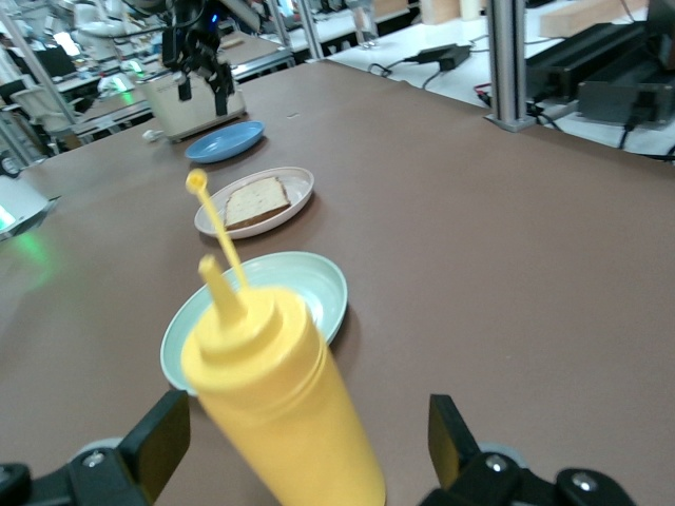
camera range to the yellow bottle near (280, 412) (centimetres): 15.9
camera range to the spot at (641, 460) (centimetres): 24.4
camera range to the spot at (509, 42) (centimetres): 59.5
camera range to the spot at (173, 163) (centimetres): 101.5
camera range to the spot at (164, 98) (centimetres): 110.6
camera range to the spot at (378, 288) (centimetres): 43.5
